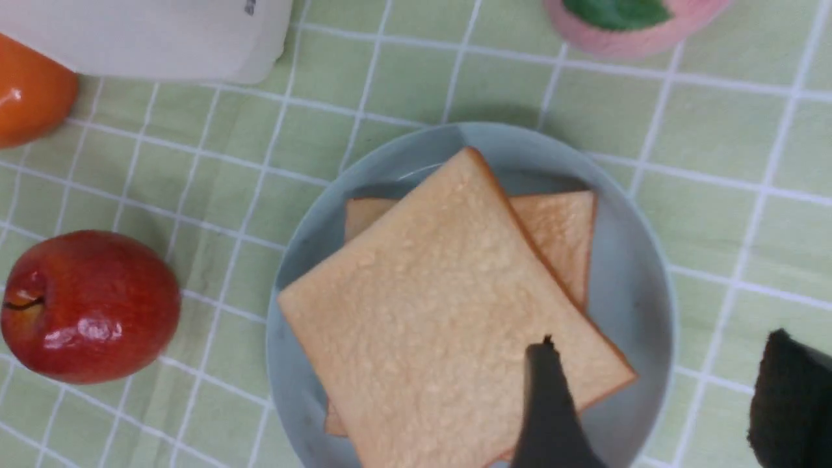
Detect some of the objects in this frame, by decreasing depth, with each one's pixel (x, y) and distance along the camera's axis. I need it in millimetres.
- orange fruit: [38, 93]; 357 mm
- white plastic container: [240, 41]; 283 mm
- red apple: [79, 307]; 278 mm
- bread slice: [418, 330]; 249 mm
- bread slice: [561, 225]; 247 mm
- gray plate: [632, 300]; 246 mm
- pink peach: [591, 42]; 227 mm

